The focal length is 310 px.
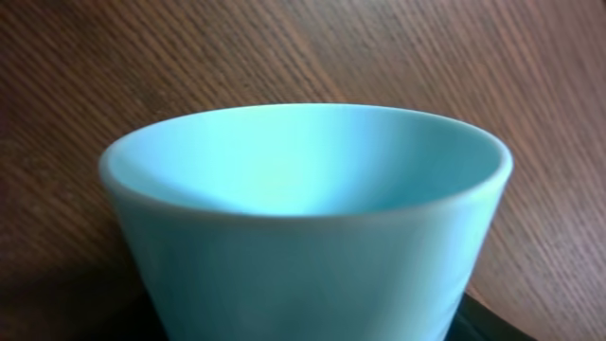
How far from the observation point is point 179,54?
0.318ft

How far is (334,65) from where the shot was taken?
0.103m

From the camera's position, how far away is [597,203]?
0.128 meters

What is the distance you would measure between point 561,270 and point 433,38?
0.117 metres

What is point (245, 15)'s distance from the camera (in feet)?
0.317

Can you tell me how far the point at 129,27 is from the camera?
0.307 ft

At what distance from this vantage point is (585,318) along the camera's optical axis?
14.2 cm

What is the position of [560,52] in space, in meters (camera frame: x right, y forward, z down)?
(0.095, 0.111, -0.043)

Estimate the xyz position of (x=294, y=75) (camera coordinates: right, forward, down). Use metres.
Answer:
(-0.002, 0.102, -0.031)

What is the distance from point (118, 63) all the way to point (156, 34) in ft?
0.050

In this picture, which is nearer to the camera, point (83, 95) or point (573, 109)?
point (83, 95)

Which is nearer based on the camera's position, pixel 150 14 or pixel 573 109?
pixel 150 14

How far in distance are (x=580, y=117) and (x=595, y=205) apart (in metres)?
0.039

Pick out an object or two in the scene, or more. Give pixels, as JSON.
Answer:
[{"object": "pale blue cup", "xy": [303, 227]}]

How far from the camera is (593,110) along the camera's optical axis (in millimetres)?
118

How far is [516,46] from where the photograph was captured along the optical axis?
10.9 centimetres

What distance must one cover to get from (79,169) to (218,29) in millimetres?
65
